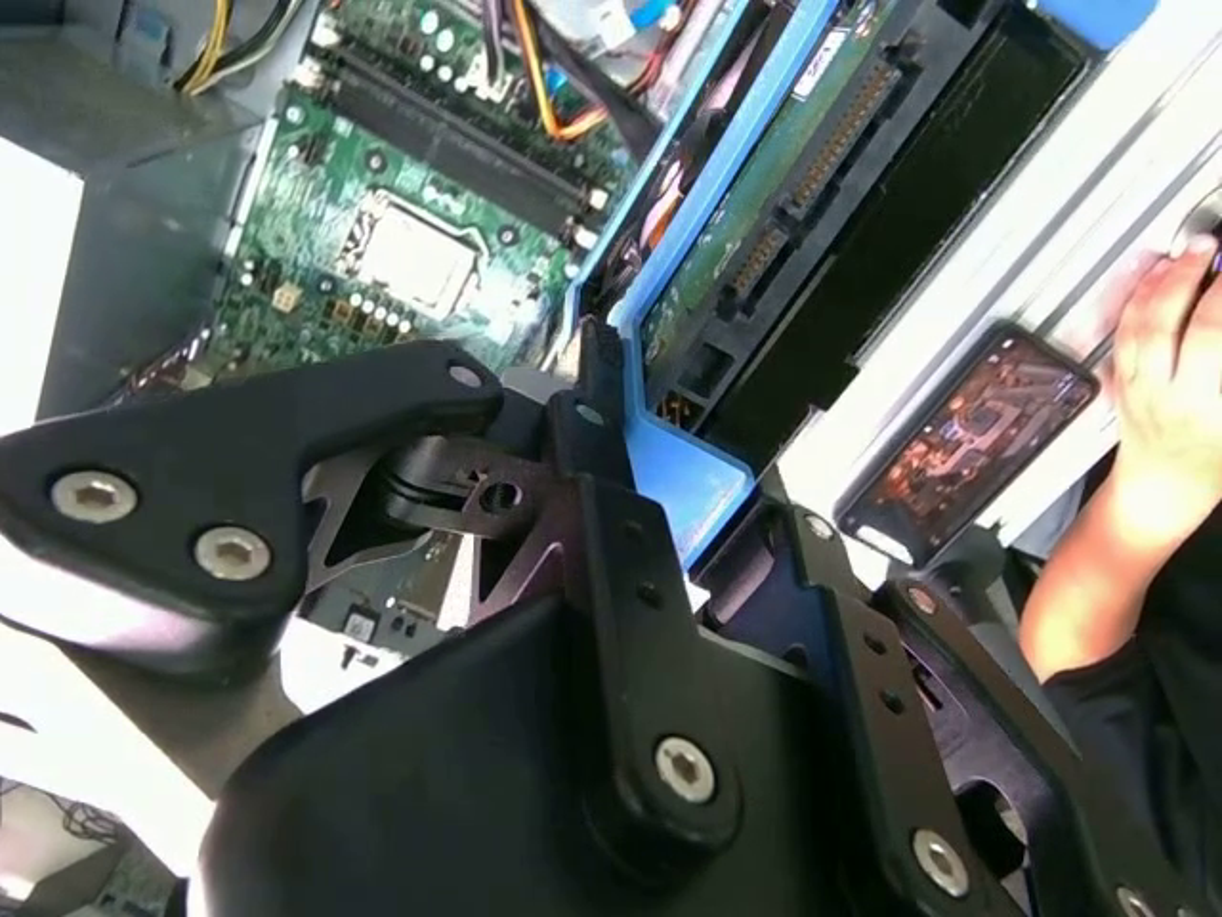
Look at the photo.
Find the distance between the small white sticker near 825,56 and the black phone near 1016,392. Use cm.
38.3
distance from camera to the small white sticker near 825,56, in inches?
4.9
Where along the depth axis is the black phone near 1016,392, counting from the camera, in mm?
446
